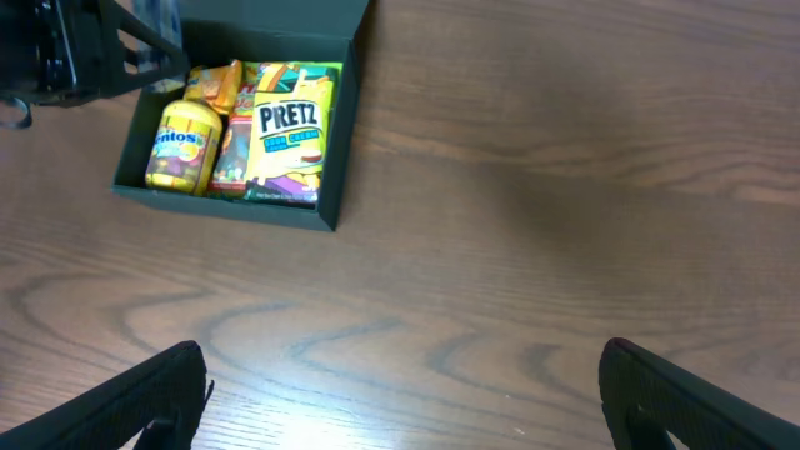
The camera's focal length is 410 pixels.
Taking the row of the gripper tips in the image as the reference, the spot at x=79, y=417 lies below it.
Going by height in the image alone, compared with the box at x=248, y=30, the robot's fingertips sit lower.
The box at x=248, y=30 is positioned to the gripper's left.
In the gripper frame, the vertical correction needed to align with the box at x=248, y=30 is 7.9 centimeters up.
